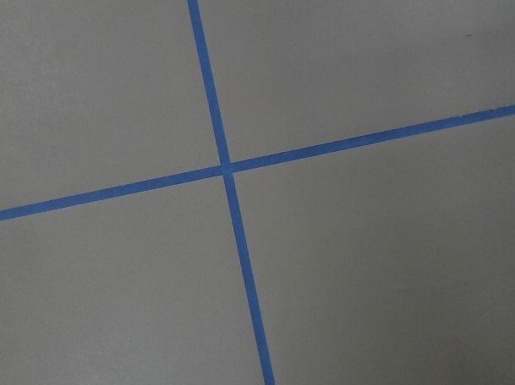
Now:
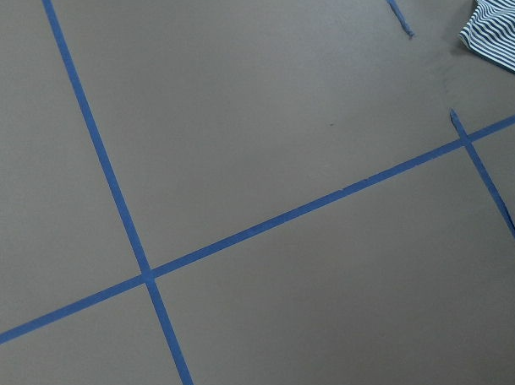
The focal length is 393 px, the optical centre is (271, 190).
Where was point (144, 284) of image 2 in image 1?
[221, 176]
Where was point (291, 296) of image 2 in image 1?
[376, 222]
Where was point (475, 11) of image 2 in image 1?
out of view
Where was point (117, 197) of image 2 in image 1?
[207, 74]
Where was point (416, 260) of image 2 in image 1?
out of view
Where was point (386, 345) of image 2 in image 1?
[467, 295]
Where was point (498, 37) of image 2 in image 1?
out of view
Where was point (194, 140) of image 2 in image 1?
[303, 24]
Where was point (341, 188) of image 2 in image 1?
[461, 114]
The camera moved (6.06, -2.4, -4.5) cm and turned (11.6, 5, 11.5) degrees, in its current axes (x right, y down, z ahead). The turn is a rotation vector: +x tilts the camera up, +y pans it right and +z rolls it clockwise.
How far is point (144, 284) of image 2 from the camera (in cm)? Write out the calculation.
Same point in image 1: (221, 176)
Lens distortion: small
Without the rotation = (221, 176) rotated by (-11.6, -5, -11.5) degrees = (191, 270)
Disparity in x = 191 - 144 = 47 px
Pixels from centre = 191 - 271 = -80 px
Depth = (focal length · move right - pixels from centre · move ahead) / disparity = (393 · 6.06 - (-80) · (-4.5)) / 47 = (2381.58 - 360) / 47 = 2021.58 / 47 = 43.0 cm
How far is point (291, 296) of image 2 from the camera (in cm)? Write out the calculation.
Same point in image 1: (376, 222)
Lens distortion: small
Without the rotation = (376, 222) rotated by (-11.6, -5, -11.5) degrees = (355, 284)
Disparity in x = 355 - 291 = 64 px
Pixels from centre = 355 - 271 = 84 px
Depth = (focal length · move right - pixels from centre · move ahead) / disparity = (393 · 6.06 - 84 · (-4.5)) / 64 = (2381.58 - (-378)) / 64 = 2759.58 / 64 = 43.1 cm
